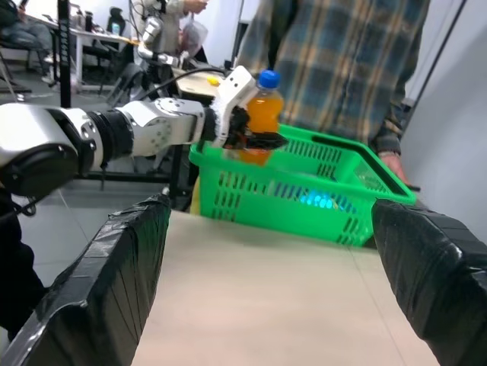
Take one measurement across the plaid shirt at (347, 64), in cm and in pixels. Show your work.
Physical size ~ 44.4 cm
Edge pixels: (242, 44), (409, 77)
Size in the image = sqrt((409 - 242)**2 + (77 - 44)**2) = 170 px
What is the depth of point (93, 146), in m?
0.31
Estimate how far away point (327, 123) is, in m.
0.75
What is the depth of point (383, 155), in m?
0.77
